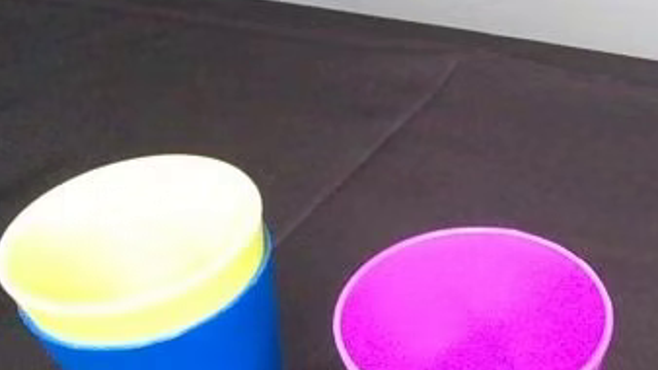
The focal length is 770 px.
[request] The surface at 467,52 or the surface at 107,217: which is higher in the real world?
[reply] The one that's higher is the surface at 107,217.
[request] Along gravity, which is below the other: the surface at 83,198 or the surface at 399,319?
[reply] The one that's lower is the surface at 399,319.
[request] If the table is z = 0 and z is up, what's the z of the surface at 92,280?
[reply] The surface at 92,280 is 2.8 inches above the table.
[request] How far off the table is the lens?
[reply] The camera is 8.0 inches above the table.
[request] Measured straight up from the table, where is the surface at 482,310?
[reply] Relative to the table, the height of the surface at 482,310 is 2.3 inches.
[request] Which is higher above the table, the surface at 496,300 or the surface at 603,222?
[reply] Of the surface at 496,300 and the surface at 603,222, the surface at 496,300 is higher.
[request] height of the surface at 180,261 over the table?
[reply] The surface at 180,261 is 2.6 inches above the table.
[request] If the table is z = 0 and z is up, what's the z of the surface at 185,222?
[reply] Measured up from the table, the surface at 185,222 is at 3.1 inches.
